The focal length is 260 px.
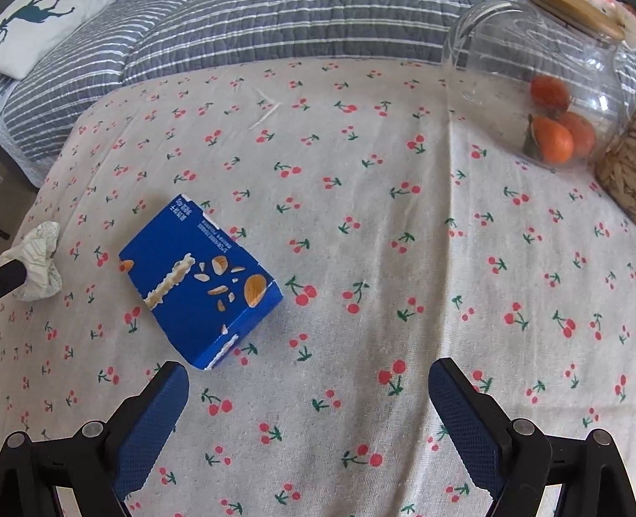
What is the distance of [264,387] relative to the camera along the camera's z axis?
14.2 centimetres

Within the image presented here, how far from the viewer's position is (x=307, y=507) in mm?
112

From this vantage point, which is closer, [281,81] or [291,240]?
[291,240]

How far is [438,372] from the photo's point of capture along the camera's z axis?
9.6 cm

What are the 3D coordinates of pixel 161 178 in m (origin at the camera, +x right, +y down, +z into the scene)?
(-0.121, -0.063, 0.212)

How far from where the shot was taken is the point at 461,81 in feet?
0.694

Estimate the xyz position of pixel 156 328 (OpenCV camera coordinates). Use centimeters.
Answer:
(-9.5, 4.0, 16.1)

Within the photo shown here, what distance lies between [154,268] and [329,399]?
0.114 metres

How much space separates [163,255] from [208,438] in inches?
3.97

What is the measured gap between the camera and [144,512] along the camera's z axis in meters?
0.111

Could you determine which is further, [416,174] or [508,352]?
[416,174]

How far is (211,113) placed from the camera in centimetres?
23.7

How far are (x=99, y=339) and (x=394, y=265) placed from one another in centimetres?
19.0

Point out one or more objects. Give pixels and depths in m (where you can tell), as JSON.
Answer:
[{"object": "clear glass jar", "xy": [534, 80]}, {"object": "blue snack carton", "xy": [203, 280], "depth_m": 0.145}]

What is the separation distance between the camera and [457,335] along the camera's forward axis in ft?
0.452

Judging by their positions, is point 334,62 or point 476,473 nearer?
point 476,473

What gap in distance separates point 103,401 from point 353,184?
0.688ft

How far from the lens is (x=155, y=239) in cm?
16.1
